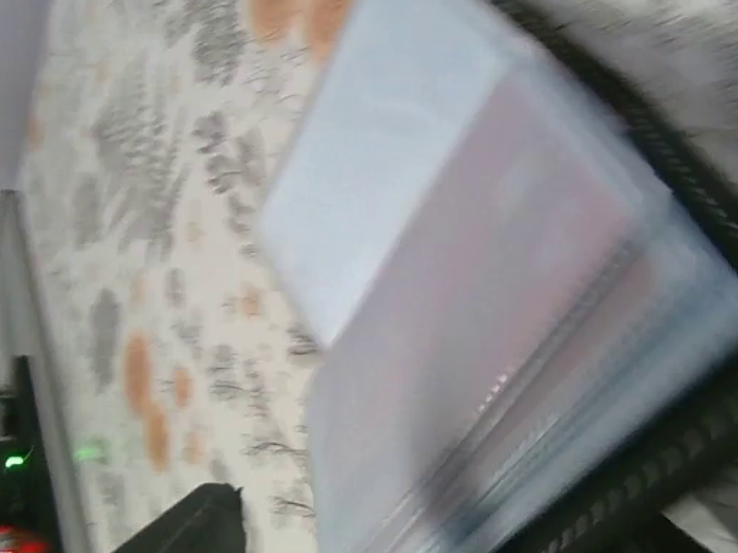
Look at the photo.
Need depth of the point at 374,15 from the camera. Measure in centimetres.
Approximately 14.4 cm

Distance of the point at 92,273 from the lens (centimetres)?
Approximately 38.1 cm

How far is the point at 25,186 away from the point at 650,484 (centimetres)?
Approximately 60.1 cm

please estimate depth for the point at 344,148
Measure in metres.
Approximately 0.145 m

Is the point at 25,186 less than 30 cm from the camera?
No

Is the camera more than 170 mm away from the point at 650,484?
No

